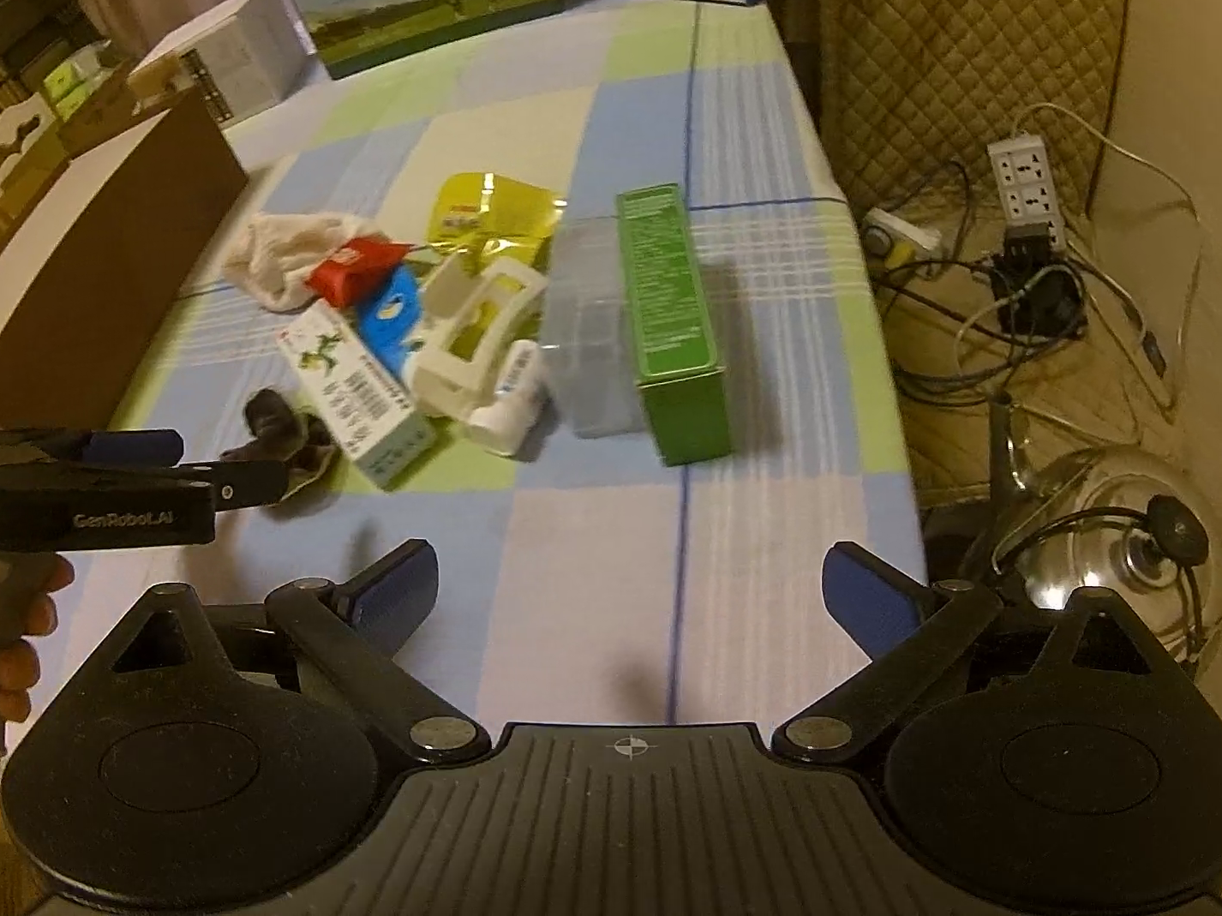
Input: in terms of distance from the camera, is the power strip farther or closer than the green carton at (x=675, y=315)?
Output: farther
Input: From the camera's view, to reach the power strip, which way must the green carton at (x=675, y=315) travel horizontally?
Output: right
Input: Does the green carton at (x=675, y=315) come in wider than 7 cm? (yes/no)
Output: no
